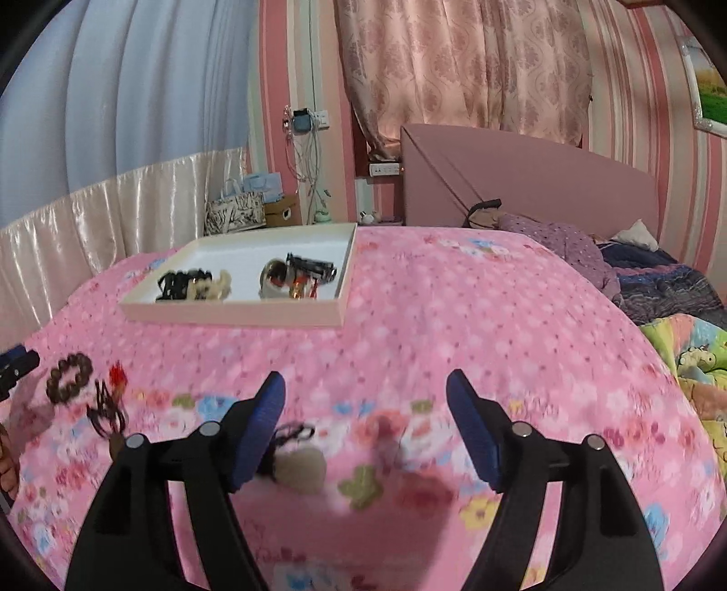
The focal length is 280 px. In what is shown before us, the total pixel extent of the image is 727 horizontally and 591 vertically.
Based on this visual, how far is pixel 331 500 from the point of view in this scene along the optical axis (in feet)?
0.427

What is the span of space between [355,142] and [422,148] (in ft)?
1.068

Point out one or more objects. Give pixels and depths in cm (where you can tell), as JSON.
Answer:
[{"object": "black cord", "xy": [268, 461]}, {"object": "box", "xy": [247, 209], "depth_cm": 97.2}, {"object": "white tray", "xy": [236, 313], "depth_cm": 27.4}, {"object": "pink headboard", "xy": [536, 181], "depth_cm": 114.1}]

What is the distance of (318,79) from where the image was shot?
1028 millimetres

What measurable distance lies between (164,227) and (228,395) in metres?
0.815

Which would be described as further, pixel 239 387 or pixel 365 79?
pixel 365 79

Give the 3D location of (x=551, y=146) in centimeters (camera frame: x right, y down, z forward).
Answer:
(99.5, -80.9, 108.0)

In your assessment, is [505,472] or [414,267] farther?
[414,267]

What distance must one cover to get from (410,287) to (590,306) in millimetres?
239

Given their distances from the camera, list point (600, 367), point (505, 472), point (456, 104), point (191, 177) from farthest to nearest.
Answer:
point (456, 104) → point (191, 177) → point (600, 367) → point (505, 472)

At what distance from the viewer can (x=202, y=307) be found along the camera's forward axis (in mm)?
273

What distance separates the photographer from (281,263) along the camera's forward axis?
323mm

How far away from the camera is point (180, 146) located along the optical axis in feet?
2.207

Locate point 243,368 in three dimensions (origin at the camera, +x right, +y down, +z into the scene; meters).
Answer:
(-0.108, 0.063, 0.231)

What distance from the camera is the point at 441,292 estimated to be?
307 millimetres

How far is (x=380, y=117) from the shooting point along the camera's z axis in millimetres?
1127

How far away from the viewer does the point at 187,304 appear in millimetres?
273

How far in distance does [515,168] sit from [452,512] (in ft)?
4.748
